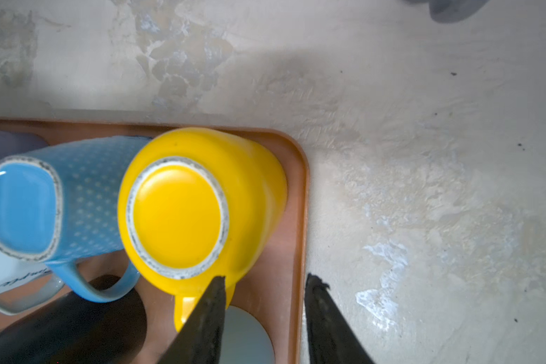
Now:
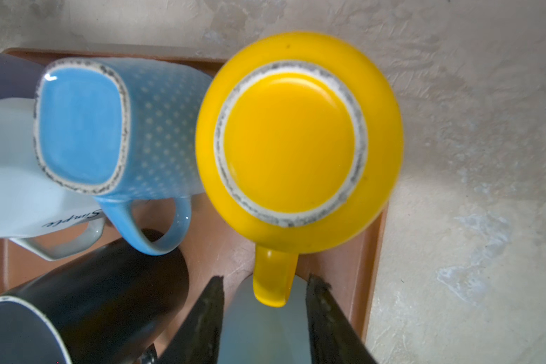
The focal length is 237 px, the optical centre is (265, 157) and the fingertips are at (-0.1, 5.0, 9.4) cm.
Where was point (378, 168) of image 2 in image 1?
[237, 232]
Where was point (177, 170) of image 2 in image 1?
[111, 232]
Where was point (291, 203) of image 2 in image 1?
[182, 261]
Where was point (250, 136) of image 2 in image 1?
[148, 212]
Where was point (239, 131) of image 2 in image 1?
[143, 208]
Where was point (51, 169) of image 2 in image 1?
[1, 243]
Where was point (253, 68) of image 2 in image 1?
[150, 161]
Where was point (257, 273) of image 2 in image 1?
[176, 316]
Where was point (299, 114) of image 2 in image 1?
[183, 195]
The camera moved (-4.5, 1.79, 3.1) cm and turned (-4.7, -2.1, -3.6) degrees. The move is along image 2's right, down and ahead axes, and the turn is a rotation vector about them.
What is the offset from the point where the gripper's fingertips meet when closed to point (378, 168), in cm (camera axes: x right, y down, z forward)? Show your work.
Same point in image 1: (237, 232)
Lens distortion: small
Without the rotation = (237, 232) rotated by (4.7, 2.1, 3.6) degrees = (242, 209)
Parallax in x = 242 - 378 = -136 px
Pixels from centre = 242 - 265 = -23 px
Depth = (focal length * move right - pixels from centre * move ahead) / parallax = (237 * (-4.5) - (-23) * 3.1) / (-136) = (-1066.5 - (-71.3)) / (-136) = -995.2 / (-136) = 7.3 cm
Right of the camera = (x - centre x) * depth / focal length = (378 - 265) * 7.3 / 237 = 3.5 cm
Down from the camera = (y - centre y) * depth / focal length = (168 - 157) * 7.3 / 237 = 0.3 cm
From the fingertips = (right, down, depth) - fingertips = (3.5, 0.3, 7.3) - (-0.1, 5.0, 9.4) = (3.6, -4.7, -2.1) cm
Between the fingers? no
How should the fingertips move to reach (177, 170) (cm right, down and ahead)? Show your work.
Same point in image 1: (111, 232)
Lens distortion: small
Without the rotation = (111, 232) rotated by (4.7, 2.1, 3.6) degrees = (122, 201)
Parallax in x = 122 - 177 = -55 px
Pixels from centre = 122 - 265 = -143 px
Depth = (focal length * move right - pixels from centre * move ahead) / parallax = (237 * (-4.5) - (-143) * 3.1) / (-55) = (-1066.5 - (-443.3)) / (-55) = -623.2 / (-55) = 11.3 cm
Right of the camera = (x - centre x) * depth / focal length = (177 - 265) * 11.3 / 237 = -4.2 cm
Down from the camera = (y - centre y) * depth / focal length = (170 - 157) * 11.3 / 237 = 0.6 cm
From the fingertips = (right, down, depth) - fingertips = (-4.2, 0.6, 11.3) - (-0.1, 5.0, 9.4) = (-4.1, -4.4, 1.9) cm
Between the fingers? no
